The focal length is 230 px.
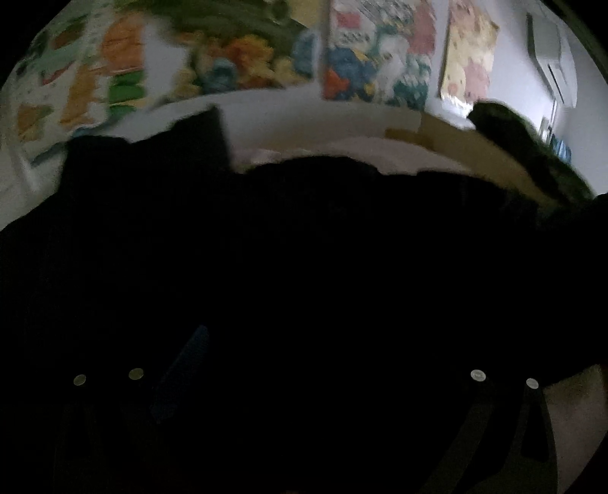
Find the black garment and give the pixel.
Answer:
(304, 266)

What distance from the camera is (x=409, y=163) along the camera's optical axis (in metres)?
0.232

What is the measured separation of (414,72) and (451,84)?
0.463ft

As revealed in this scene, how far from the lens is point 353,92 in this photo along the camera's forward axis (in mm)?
352

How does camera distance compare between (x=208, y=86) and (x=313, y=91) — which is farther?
(x=313, y=91)

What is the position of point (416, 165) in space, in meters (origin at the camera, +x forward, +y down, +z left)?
(0.230, -0.103, -0.121)

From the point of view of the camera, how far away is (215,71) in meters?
0.235

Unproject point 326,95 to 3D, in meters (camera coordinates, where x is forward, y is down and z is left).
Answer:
(0.343, -0.286, -0.029)

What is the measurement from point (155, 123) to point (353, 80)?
346 mm

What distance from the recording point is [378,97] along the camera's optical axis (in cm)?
37.5

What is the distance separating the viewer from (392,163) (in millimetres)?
233

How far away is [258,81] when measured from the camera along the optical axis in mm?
278

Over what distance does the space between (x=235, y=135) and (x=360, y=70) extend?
0.258 meters

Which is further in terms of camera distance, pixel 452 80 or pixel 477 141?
pixel 452 80

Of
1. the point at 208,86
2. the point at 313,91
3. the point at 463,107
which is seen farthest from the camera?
the point at 463,107

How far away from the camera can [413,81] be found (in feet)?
1.185

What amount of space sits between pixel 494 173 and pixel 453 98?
12.46 inches

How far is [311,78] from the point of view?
30.8 cm
